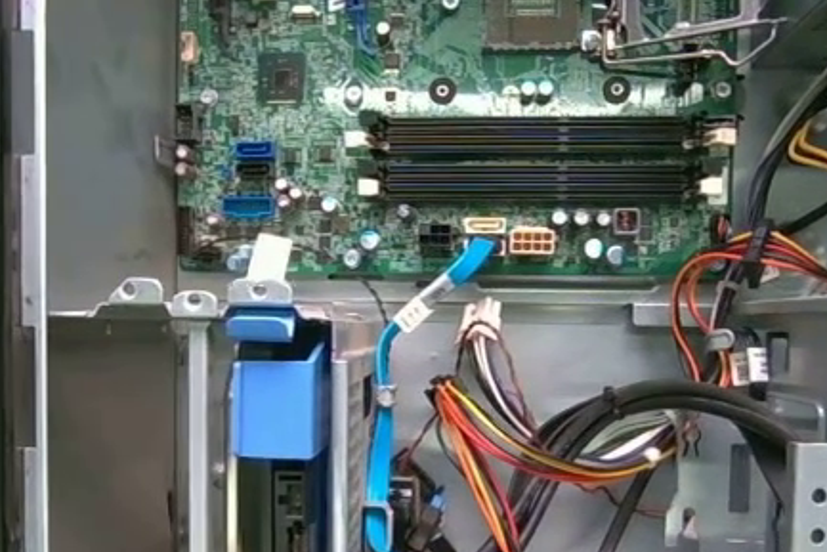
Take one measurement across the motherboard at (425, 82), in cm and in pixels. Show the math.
Physical size ≈ 24.6 cm
Endpoints: (181, 80), (737, 85)
Size in the image = sqrt((737 - 181)^2 + (85 - 80)^2) = 556 px
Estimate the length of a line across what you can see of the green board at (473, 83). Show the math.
Physical size ≈ 24.5 cm
Endpoints: (180, 83), (734, 83)
Size in the image = 734 - 180 = 554 px
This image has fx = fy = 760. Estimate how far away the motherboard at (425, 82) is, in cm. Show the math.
Depth = focal length * physical size / size in the image = 760 * 24.6 / 556 = 33.6 cm
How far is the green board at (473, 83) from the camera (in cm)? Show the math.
Depth = focal length * physical size / size in the image = 760 * 24.5 / 554 = 33.6 cm
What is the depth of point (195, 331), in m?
0.21
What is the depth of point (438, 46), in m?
0.33
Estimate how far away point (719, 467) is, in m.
0.29
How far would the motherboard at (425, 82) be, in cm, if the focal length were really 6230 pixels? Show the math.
Depth = focal length * physical size / size in the image = 6230 * 24.6 / 556 = 275.6 cm
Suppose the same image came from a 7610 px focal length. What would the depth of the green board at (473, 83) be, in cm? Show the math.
Depth = focal length * physical size / size in the image = 7610 * 24.5 / 554 = 336.5 cm
